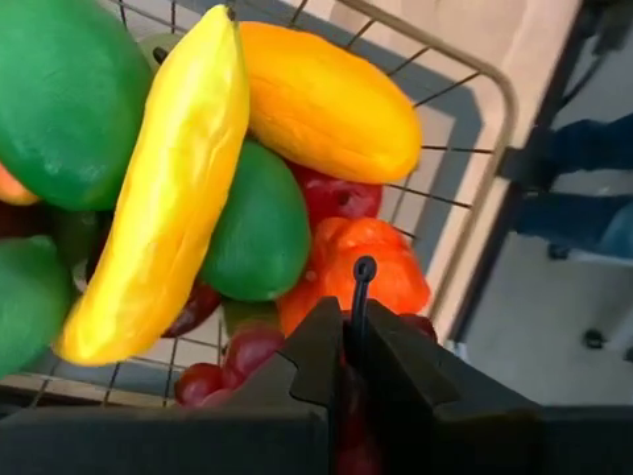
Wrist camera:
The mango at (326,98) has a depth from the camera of 18.5 centimeters.
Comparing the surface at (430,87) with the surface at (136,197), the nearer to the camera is the surface at (136,197).
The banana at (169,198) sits 14.3 centimeters from the camera.
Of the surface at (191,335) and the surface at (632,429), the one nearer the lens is the surface at (632,429).
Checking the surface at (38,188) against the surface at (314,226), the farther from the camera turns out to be the surface at (314,226).
